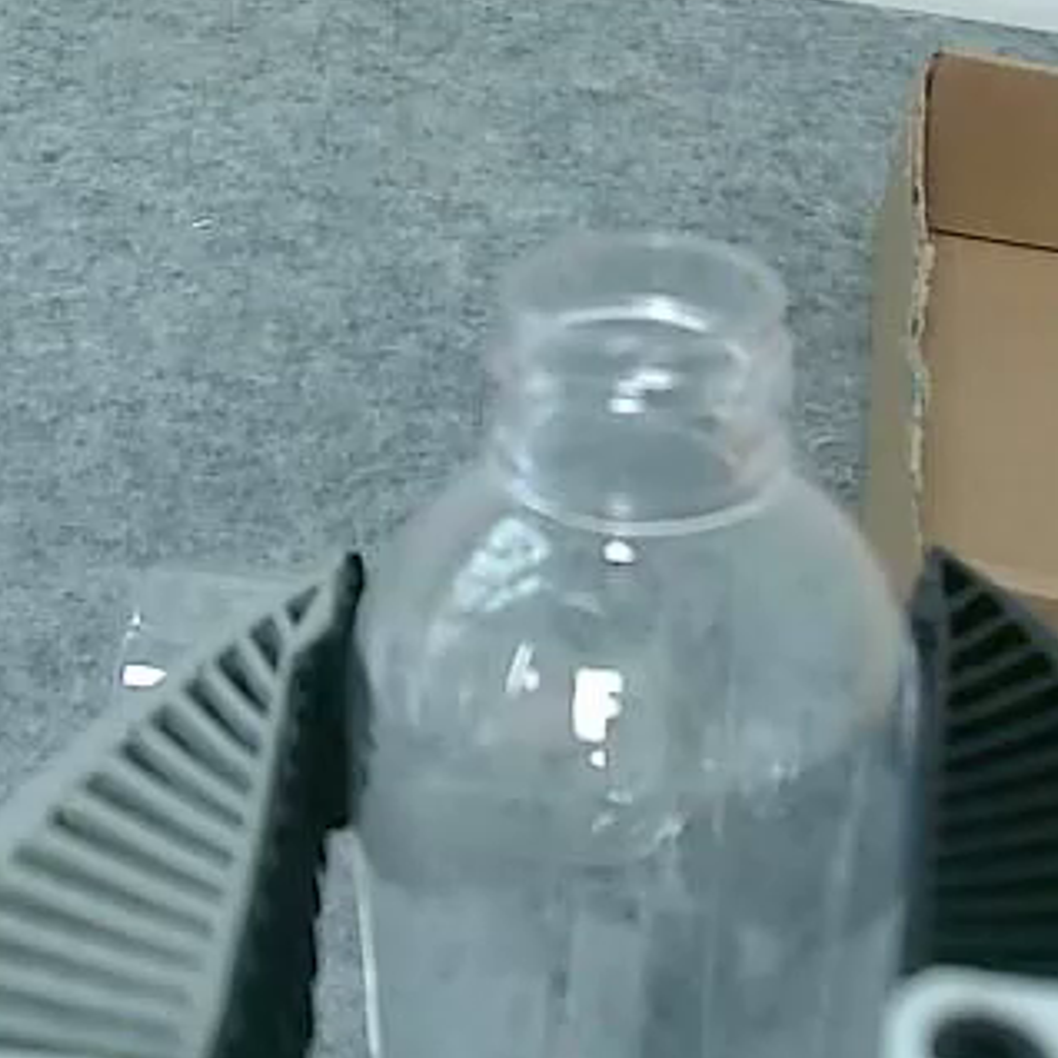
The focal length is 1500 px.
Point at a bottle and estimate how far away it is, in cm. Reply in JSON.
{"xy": [637, 680], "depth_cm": 10.6}
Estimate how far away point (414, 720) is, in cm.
10.9
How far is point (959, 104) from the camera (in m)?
0.400
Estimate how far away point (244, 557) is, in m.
0.310
